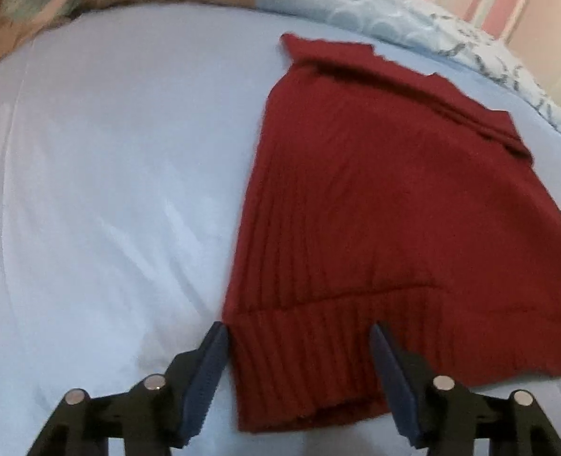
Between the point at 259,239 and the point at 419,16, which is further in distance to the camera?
the point at 419,16

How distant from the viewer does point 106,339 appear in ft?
0.354

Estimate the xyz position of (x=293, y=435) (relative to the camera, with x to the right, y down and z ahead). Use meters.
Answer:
(0.004, 0.086, 0.099)

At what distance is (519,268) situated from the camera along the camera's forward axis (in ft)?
0.561

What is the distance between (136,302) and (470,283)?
18.8 centimetres

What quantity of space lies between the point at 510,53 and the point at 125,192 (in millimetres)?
1375

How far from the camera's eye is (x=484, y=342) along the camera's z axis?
0.123m

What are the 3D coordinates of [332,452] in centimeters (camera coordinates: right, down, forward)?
(2.1, 9.5, 9.5)

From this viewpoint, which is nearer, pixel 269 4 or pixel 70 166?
pixel 70 166

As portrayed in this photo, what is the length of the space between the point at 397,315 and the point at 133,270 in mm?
131

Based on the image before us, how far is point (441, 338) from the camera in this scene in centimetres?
12.1

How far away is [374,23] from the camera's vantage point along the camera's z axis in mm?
573

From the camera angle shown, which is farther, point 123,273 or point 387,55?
point 387,55

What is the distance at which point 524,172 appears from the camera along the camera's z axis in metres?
0.301

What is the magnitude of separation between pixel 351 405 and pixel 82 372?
0.121 metres

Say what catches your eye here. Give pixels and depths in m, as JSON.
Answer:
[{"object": "dark red ribbed knit sweater", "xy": [396, 232], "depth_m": 0.162}, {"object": "wide bed", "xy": [75, 203], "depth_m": 0.149}]

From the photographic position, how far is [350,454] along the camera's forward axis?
95mm

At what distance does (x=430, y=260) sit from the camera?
0.153 meters
